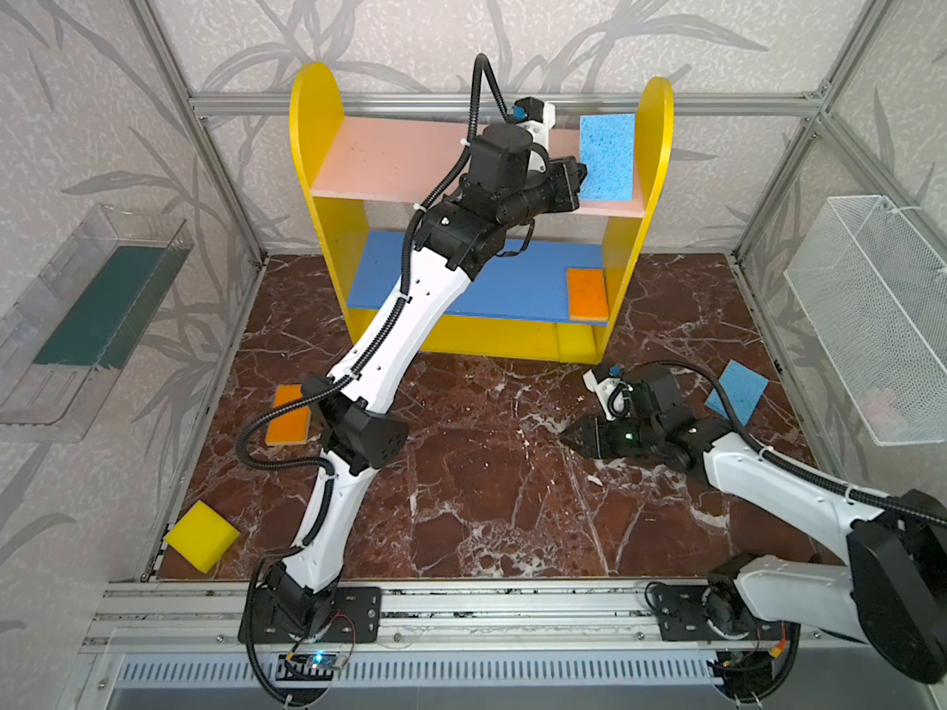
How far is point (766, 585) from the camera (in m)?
0.60
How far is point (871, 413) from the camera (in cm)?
75.2
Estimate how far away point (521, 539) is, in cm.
82.3
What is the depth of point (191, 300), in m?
1.02
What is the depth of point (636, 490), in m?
0.88
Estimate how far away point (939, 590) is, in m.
0.43
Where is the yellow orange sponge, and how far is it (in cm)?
(586, 287), 95.9 cm
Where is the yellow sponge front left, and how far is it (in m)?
(202, 536), 0.809 m
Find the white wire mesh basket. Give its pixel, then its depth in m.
(916, 352), 0.642 m
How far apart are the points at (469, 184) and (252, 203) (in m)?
0.78
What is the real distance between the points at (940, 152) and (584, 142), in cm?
53.4
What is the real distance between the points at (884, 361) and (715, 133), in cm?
52.3
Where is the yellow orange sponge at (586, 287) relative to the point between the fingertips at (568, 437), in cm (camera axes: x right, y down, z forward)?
5.1, -25.5, 9.7
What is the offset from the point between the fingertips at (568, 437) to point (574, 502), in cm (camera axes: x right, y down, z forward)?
1.1, 11.1, 0.1
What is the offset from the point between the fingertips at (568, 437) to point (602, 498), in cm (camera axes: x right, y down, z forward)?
5.9, 10.6, 0.6
